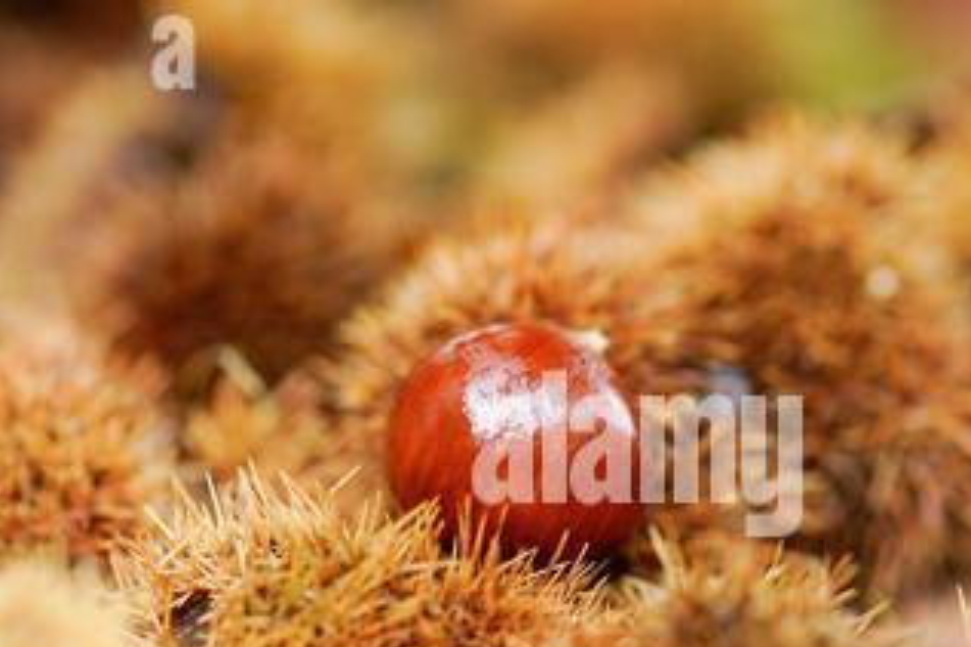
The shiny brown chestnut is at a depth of 10.1 in.
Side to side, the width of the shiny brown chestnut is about 1.2 in.
